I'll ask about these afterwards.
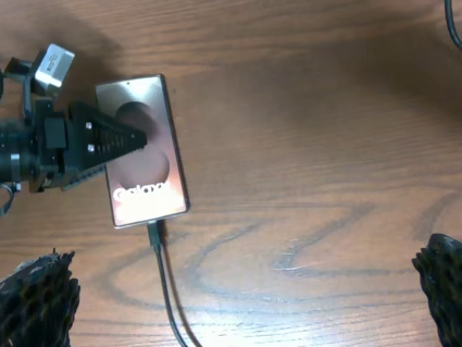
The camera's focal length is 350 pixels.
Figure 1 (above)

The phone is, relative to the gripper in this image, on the left.
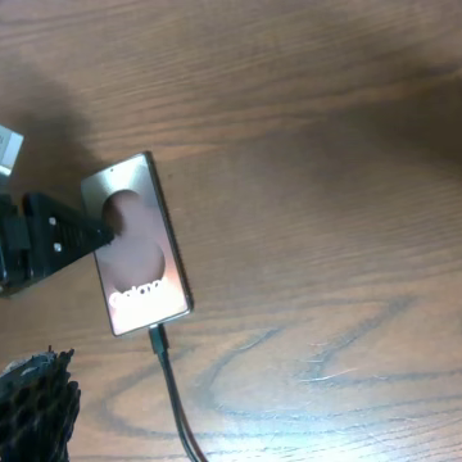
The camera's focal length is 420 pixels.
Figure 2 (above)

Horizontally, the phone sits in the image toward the left.
